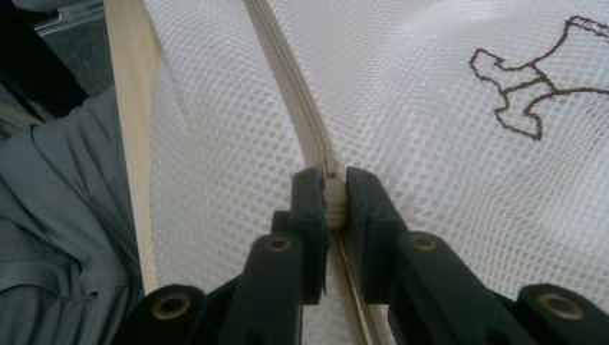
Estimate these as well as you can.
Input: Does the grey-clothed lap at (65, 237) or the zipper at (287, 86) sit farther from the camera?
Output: the grey-clothed lap
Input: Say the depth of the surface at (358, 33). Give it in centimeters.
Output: 18.5 centimeters
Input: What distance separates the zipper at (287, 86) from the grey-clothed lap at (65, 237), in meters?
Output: 0.216 meters
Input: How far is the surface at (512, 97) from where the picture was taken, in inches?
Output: 5.4 inches
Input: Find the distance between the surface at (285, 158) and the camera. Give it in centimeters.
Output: 10.6 centimeters
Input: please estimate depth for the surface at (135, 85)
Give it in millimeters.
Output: 210 millimeters
